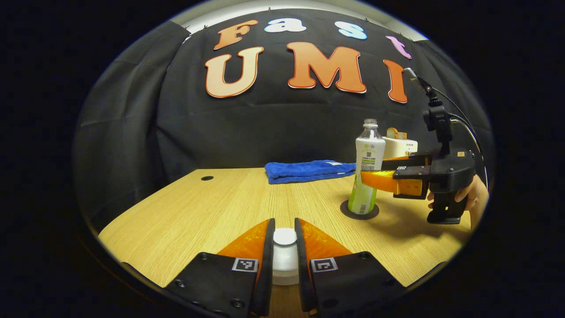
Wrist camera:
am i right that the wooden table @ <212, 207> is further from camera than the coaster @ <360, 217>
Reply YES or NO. YES
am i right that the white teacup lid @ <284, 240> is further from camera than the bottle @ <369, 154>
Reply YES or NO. NO
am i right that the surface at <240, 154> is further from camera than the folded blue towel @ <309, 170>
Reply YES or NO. YES
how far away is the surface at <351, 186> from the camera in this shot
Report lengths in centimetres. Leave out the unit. 44
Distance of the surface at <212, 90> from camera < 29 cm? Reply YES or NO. NO
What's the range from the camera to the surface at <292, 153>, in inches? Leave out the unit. 25
